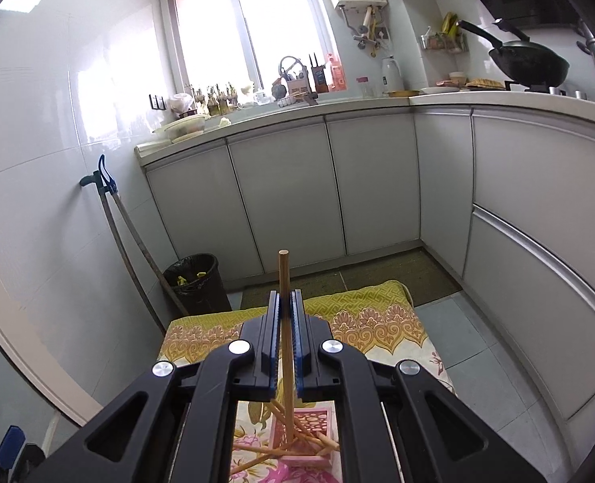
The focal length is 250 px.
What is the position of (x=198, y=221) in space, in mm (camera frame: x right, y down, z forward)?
(-443, -89, 1045)

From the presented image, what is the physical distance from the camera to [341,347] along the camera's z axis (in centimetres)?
7.9

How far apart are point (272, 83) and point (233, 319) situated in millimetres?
1408

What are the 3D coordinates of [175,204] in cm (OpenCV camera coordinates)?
(-54.2, -16.7, 100.0)

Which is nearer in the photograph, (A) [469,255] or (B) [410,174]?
(A) [469,255]

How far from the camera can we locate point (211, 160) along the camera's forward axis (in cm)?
93.5

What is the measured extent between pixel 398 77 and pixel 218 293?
1.55m

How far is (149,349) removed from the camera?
71.1cm

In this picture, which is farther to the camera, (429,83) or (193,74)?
(193,74)

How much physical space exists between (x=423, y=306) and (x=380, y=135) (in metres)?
0.73

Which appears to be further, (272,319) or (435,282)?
(435,282)

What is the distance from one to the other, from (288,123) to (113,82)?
2.657 ft

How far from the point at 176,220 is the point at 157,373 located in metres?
1.11

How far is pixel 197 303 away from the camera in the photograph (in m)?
0.86

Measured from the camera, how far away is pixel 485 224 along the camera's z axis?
644mm

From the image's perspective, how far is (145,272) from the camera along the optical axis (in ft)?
2.70

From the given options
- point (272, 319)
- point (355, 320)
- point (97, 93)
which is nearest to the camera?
point (272, 319)

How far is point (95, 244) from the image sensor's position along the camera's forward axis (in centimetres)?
57.2

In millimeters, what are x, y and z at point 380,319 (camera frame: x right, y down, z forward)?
(181, 170, 500)

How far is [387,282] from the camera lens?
62.1 centimetres

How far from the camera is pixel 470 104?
532 mm

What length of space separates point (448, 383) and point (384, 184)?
2.900 feet

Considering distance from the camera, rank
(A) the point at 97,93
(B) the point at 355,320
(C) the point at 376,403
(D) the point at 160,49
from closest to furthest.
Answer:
(C) the point at 376,403, (B) the point at 355,320, (A) the point at 97,93, (D) the point at 160,49
